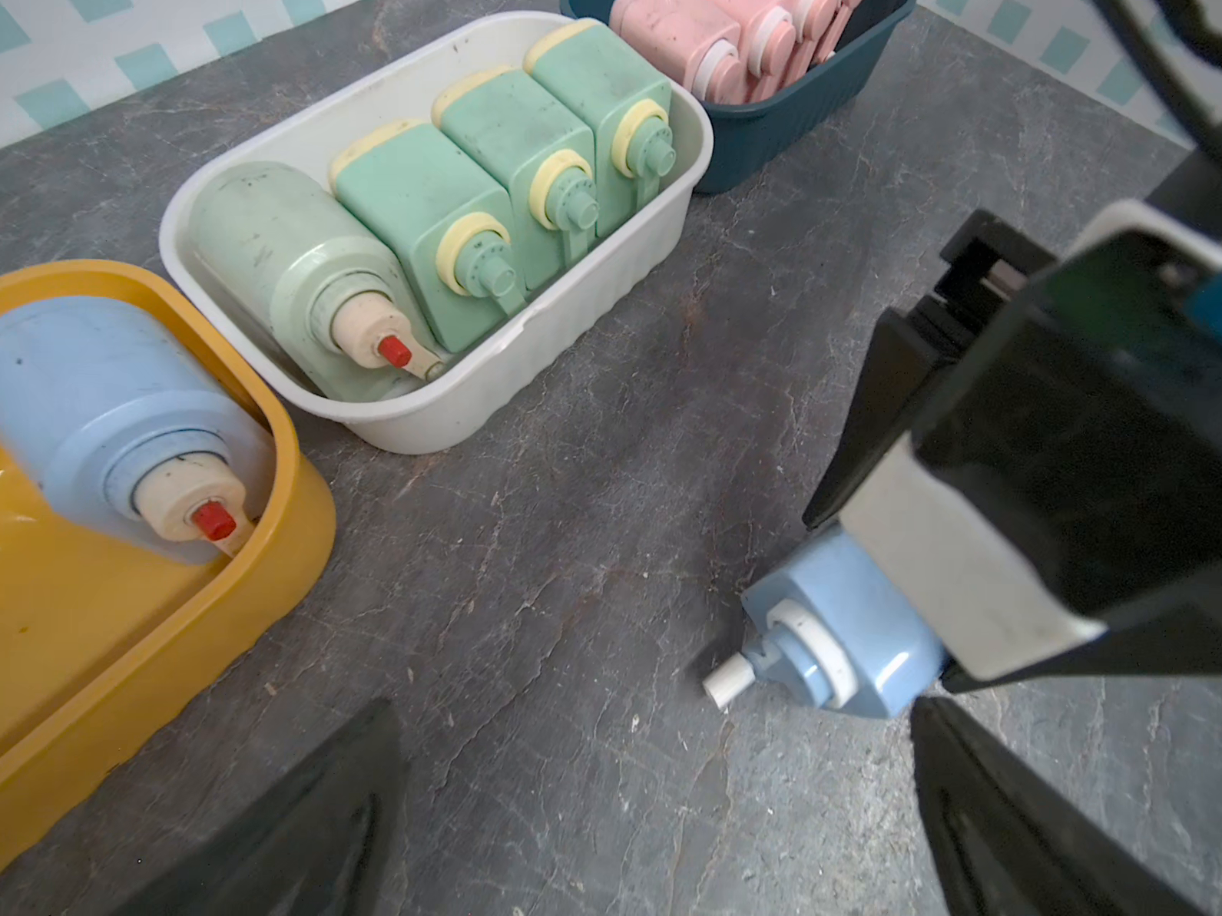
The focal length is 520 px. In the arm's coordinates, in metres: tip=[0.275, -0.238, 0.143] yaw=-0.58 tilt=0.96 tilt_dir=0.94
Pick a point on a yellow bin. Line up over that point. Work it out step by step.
Yellow bin: at (67, 636)
Where the gripper would land: (625, 733)
Error right in the picture ≈ -0.223 m
Error up in the picture ≈ 0.032 m
Picture right, in the arm's axes = (cos(yaw), sin(yaw)) = (cos(-0.58), sin(-0.58)) = (0.836, -0.548)
Picture up, in the arm's axes = (-sin(yaw), cos(yaw)) = (0.548, 0.836)
Move = error right × picture right + error up × picture up = -0.223 × (0.836, -0.548) + 0.032 × (0.548, 0.836) = (-0.169, 0.149) m
Target = tip + move = (0.275, -0.238) + (-0.169, 0.149) = (0.106, -0.089) m
Distance to move = √((-0.169)² + 0.149²) = 0.225 m
Lined up before moving (within 0.02 m)? 0.225 ≥ 0.02, so no
